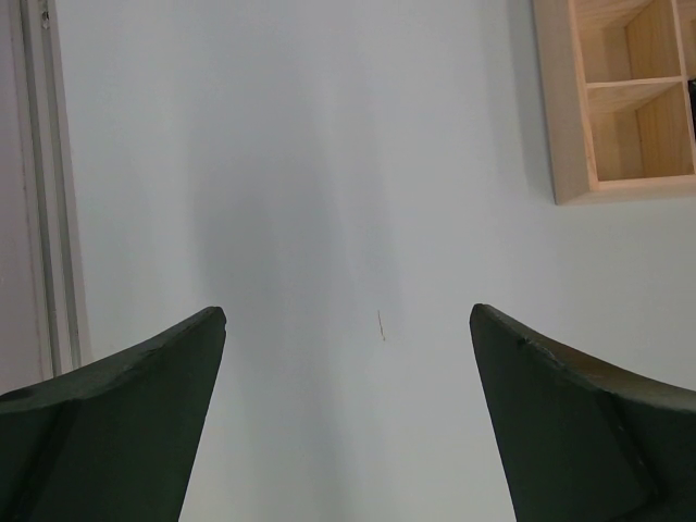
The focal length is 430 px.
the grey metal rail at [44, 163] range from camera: 37cm
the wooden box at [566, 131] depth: 34cm
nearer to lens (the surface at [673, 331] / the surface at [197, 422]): the surface at [197, 422]
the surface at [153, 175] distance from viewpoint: 37cm
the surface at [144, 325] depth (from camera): 36cm
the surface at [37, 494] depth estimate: 6cm
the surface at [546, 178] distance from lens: 36cm
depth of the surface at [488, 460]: 34cm
